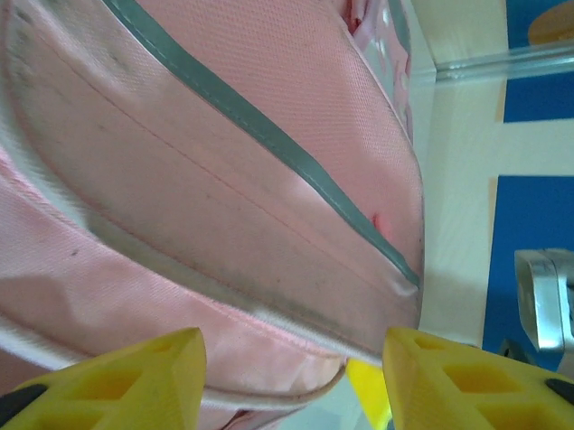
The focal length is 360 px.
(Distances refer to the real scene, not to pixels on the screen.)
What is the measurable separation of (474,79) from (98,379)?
0.870 m

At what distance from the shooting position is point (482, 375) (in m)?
0.071

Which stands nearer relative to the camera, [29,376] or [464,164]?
[29,376]

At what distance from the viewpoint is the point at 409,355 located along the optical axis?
75 mm

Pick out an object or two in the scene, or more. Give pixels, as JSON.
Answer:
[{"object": "bag", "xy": [225, 178]}, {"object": "grey strip", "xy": [270, 133]}]

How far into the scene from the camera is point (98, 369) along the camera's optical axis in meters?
0.071

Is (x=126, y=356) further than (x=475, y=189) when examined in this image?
No

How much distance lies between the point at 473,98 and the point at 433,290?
1.362 ft

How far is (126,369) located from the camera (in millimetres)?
72

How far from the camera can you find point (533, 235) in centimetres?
64.0

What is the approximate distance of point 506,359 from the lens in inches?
2.80

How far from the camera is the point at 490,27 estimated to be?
25.37 inches

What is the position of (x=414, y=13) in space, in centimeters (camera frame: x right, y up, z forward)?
(22.7, 36.0, 62.5)

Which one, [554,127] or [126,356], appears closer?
[126,356]

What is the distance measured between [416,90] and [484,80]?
0.214 metres

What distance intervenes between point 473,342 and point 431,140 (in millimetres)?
411

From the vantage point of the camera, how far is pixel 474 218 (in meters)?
0.697

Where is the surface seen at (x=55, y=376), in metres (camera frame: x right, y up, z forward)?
(-0.045, -0.031, 0.068)
